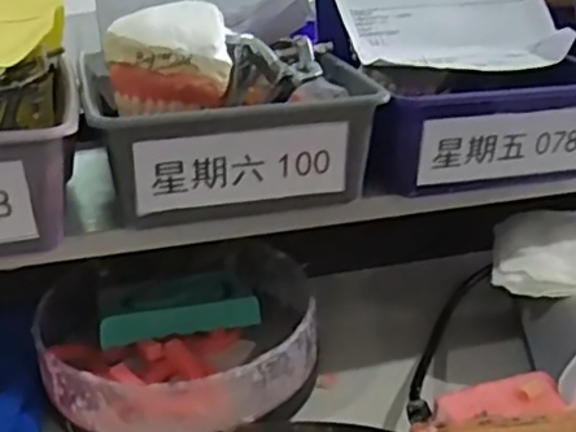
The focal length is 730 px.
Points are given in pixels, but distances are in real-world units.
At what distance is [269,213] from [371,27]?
15.2 centimetres

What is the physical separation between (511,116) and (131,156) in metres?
0.217

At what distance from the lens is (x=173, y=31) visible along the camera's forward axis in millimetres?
376

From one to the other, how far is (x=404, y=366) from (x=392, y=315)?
0.232ft

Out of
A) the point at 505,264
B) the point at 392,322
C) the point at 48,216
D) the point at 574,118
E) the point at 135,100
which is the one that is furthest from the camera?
the point at 392,322

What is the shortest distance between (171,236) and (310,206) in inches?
3.13

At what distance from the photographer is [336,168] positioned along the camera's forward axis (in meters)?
0.400

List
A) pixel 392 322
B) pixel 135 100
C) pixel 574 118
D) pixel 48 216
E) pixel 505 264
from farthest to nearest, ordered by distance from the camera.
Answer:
pixel 392 322
pixel 505 264
pixel 574 118
pixel 135 100
pixel 48 216

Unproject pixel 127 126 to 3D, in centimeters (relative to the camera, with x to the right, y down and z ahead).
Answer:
(-8.0, -4.5, 36.1)

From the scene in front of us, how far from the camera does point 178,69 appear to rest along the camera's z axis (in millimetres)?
379

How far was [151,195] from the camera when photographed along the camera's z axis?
376 mm

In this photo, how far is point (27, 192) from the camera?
0.345 meters

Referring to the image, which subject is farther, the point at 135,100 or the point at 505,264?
the point at 505,264

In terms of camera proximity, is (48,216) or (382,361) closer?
(48,216)

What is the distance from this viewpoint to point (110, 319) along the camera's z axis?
48.9cm

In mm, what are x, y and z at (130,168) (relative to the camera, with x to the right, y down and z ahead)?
(-80, -24, 368)

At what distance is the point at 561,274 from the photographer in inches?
18.35

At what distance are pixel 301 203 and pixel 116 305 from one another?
0.593 feet

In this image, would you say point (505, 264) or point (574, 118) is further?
point (505, 264)

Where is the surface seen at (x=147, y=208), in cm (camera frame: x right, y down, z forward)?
(-7.3, -0.4, 37.8)

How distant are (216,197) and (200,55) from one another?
0.075 m

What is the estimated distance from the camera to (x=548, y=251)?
0.503m

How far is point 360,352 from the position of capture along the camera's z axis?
0.537 meters
